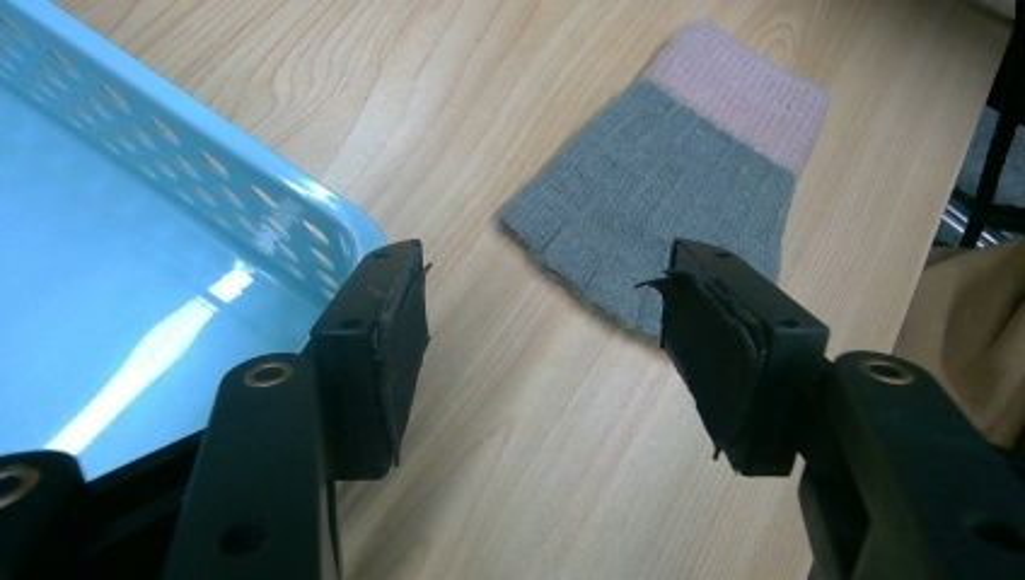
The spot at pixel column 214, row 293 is 0.0 cm above the table.
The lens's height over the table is 18.9 cm.
